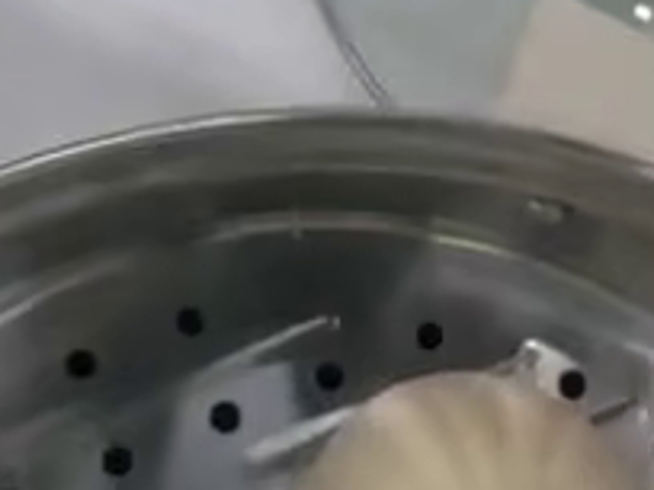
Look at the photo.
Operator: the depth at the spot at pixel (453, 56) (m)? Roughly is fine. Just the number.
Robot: 0.41
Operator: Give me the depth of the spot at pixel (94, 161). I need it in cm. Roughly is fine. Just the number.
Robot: 26
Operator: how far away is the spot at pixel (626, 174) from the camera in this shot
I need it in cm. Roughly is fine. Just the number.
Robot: 25
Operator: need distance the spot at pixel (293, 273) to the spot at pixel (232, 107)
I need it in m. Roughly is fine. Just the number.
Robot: 0.15
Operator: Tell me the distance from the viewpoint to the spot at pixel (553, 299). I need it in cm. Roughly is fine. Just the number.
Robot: 27
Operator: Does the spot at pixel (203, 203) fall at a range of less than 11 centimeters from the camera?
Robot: no
